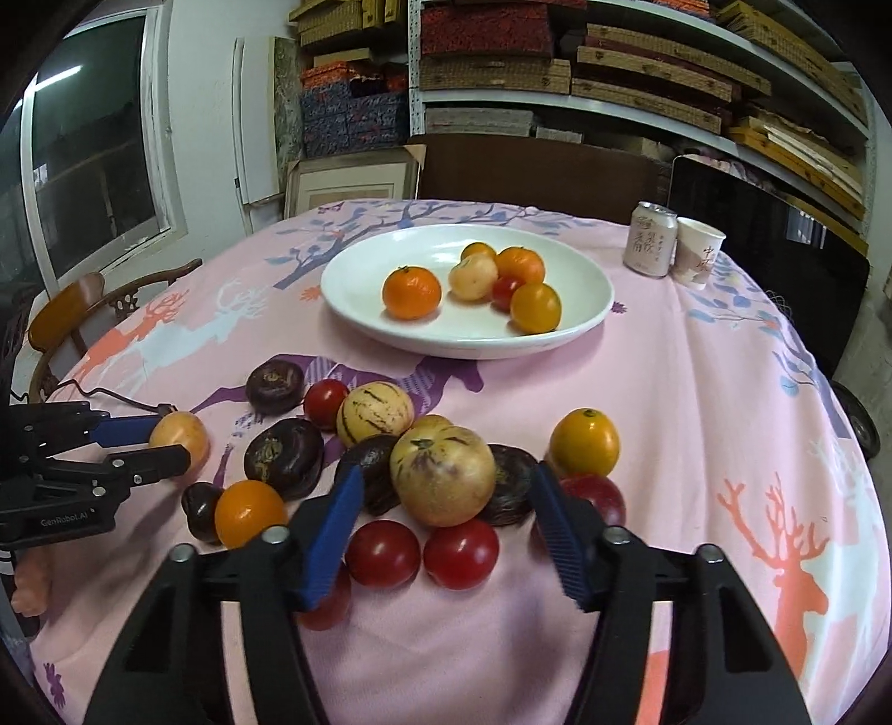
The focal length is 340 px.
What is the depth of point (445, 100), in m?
0.930
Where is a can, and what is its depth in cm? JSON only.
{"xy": [648, 247], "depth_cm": 35.6}
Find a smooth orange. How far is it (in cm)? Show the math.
Location: (410, 293)
Edges: (382, 293), (441, 293)
Apparent size = 441 - 382 = 59 px
Physical size ≈ 4.5 cm
Depth = focal length · physical size / apparent size = 340 · 4.5 / 59 = 25.9 cm
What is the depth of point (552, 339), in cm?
20.6
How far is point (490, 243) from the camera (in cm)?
37.9
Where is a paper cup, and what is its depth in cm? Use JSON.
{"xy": [701, 240], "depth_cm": 31.7}
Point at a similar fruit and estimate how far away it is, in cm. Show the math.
Location: (376, 409)
Edges: (336, 421), (412, 401)
Apparent size = √((412 - 336)² + (421 - 401)²) = 79 px
Physical size ≈ 4.0 cm
Depth = focal length · physical size / apparent size = 340 · 4.0 / 79 = 17.2 cm
